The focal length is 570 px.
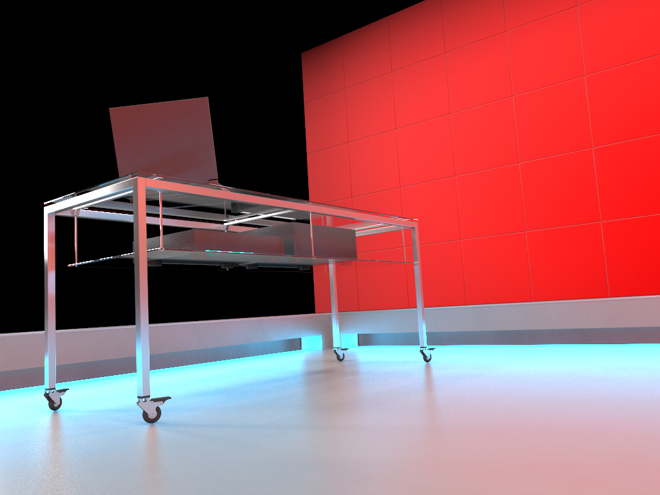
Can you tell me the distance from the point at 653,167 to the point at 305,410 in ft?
10.0

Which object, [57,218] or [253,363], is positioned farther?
[57,218]

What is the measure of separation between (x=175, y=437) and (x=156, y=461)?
22 centimetres

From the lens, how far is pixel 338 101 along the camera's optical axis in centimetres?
520

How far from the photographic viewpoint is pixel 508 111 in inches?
165

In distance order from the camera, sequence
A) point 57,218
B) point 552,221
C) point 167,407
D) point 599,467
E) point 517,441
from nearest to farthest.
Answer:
point 599,467 → point 517,441 → point 167,407 → point 57,218 → point 552,221

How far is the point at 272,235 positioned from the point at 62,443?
122 cm

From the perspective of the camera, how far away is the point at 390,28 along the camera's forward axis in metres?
4.88

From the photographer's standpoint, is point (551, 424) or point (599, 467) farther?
point (551, 424)

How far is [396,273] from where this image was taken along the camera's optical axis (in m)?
4.73

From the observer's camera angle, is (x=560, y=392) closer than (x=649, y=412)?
No

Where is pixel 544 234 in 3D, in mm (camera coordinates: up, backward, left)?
(92, -3988, -1500)

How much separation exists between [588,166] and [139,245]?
3.24 m

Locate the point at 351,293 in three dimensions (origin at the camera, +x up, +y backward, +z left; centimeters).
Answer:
(-40, -500, -19)

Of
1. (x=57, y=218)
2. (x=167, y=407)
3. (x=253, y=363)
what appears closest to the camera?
(x=167, y=407)

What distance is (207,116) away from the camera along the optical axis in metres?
1.84

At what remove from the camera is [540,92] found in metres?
4.06

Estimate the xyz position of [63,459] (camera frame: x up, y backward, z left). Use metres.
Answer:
(-0.44, -1.19, 0.55)

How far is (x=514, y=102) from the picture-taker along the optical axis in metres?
4.17

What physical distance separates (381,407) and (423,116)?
136 inches

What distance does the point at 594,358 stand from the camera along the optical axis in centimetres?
250

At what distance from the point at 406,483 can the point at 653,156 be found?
3.44 meters

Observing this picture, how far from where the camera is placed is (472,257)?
4316mm
